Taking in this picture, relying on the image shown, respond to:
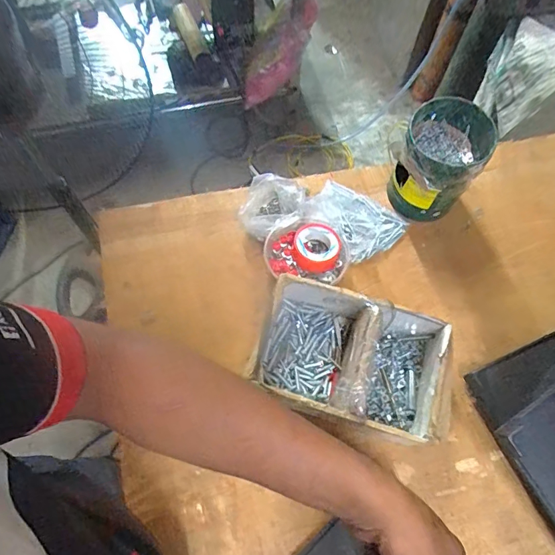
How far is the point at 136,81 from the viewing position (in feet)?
4.775

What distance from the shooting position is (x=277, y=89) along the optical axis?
5.085ft

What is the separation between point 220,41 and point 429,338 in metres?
1.455

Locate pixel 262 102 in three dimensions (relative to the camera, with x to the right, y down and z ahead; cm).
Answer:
(-5.6, -63.8, 160.4)

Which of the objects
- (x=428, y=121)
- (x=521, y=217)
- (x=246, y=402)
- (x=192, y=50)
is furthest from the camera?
(x=192, y=50)

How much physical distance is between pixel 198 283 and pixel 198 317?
5.2 centimetres

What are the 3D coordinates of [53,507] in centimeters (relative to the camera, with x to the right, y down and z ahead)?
(-13.8, 14.2, 24.6)

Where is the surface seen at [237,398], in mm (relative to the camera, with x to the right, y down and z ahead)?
(-30, 91, 308)

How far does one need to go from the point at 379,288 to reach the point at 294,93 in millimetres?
1179

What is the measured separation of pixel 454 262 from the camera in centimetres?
61.8

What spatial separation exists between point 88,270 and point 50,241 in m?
0.183

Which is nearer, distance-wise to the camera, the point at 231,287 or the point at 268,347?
the point at 268,347

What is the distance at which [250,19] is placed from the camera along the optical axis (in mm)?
1558

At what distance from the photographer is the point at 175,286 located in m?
0.598

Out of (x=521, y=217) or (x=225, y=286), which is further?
(x=521, y=217)

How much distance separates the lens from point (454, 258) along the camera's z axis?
2.038 feet

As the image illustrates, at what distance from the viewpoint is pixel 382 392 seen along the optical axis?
52.0 cm

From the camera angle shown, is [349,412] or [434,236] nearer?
[349,412]

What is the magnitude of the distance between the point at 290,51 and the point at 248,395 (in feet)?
4.372

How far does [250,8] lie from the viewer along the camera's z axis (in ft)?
4.928

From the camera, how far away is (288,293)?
559 millimetres

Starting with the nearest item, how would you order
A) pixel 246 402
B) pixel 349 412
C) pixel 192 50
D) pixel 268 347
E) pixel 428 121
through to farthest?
1. pixel 246 402
2. pixel 349 412
3. pixel 268 347
4. pixel 428 121
5. pixel 192 50

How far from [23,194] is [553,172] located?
1.343m
